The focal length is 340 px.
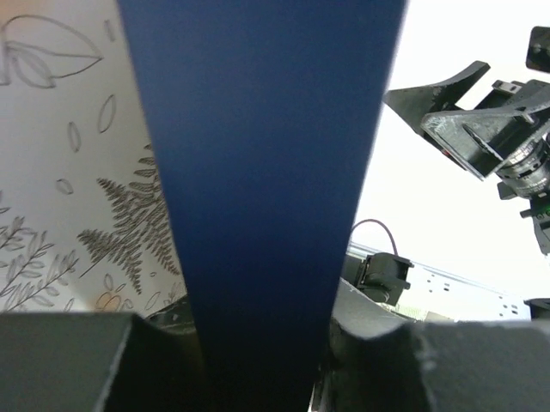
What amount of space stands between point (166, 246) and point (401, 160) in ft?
2.40

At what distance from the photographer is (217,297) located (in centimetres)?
6.4

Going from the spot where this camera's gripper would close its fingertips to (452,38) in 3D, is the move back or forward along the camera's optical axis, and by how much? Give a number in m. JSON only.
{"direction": "forward", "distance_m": 0.458}

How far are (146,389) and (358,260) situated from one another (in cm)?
63.4

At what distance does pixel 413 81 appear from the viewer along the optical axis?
0.67 metres

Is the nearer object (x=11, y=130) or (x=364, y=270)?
(x=11, y=130)

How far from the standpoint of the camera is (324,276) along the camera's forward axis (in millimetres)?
61

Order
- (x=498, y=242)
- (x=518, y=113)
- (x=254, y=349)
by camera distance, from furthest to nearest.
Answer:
(x=498, y=242), (x=518, y=113), (x=254, y=349)

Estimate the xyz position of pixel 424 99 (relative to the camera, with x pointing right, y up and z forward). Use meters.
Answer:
(0.163, 0.121, 0.379)

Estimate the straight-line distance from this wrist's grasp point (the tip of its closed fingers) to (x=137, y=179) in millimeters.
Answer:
64

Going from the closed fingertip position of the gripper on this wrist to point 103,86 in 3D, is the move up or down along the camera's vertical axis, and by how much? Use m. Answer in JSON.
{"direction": "up", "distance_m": 0.057}

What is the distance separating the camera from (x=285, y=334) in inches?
2.76

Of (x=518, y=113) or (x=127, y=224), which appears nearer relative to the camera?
(x=127, y=224)

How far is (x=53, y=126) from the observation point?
0.09m

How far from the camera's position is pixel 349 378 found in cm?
5.4

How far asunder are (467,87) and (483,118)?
0.11 metres

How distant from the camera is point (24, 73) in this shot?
0.08 m

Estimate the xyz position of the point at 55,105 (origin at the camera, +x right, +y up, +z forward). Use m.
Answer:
(-0.061, 0.028, 0.090)

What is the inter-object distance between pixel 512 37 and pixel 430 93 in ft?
1.14

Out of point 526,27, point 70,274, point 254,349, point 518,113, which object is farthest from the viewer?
point 526,27

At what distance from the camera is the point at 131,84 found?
0.366ft

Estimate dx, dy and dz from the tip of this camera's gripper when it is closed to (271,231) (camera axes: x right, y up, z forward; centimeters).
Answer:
(0.1, 1.6, -9.4)

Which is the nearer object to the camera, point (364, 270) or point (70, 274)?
point (70, 274)

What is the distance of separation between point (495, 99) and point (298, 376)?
401 mm

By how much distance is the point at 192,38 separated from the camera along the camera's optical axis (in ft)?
0.13

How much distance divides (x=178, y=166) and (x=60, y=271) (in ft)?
0.28

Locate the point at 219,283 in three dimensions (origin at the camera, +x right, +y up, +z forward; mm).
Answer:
(-11, -14, 62)
